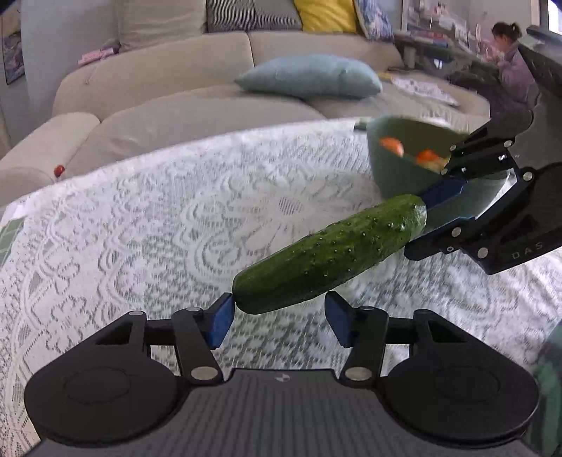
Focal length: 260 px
Would you say point <283, 142> sits under 41 inches away from the camera? Yes or no?
=> Yes
Of point <191, 194> and point <155, 41>, which one is farther from the camera? Reply in plain English.
=> Point <155, 41> is the more distant one.
Find a dark green cucumber and give the pixel.
=> <330, 253>
